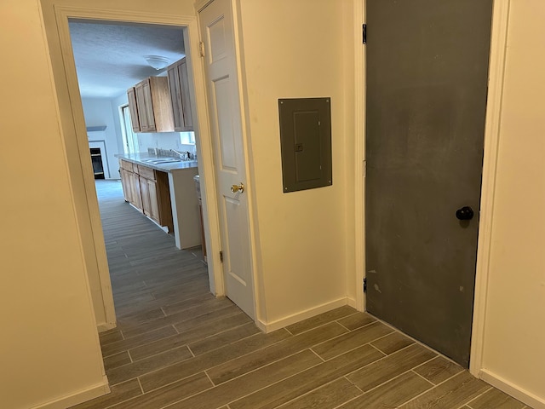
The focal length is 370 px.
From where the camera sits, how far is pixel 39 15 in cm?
160

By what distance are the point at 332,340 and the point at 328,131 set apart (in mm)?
1349

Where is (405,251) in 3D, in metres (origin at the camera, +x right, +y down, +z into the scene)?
(0.80, 0.28, 2.23)

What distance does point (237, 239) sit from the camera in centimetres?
266

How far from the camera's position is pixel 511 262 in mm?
1714

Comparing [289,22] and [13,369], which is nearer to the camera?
[13,369]

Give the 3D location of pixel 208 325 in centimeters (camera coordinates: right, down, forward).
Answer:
(-45, 85, 261)

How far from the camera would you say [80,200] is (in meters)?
2.42

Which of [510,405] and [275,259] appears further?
[275,259]

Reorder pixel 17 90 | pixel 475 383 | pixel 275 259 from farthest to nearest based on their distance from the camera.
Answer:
pixel 275 259, pixel 475 383, pixel 17 90

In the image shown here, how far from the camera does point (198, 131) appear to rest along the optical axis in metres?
2.75

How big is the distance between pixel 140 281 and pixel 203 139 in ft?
5.12

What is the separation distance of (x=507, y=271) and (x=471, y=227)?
0.83ft

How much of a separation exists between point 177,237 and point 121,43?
2.28 m

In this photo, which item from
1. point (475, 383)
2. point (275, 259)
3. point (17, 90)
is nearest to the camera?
point (17, 90)

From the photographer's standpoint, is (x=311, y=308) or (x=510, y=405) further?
(x=311, y=308)

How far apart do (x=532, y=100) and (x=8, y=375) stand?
2630mm

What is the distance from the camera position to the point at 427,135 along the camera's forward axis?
1968mm

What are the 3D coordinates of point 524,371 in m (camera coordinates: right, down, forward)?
(1.19, 0.79, 1.74)

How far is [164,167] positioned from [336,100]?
2638 millimetres

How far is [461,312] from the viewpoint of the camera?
1.97 m

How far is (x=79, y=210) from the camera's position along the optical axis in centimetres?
243

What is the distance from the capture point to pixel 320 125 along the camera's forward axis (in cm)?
242
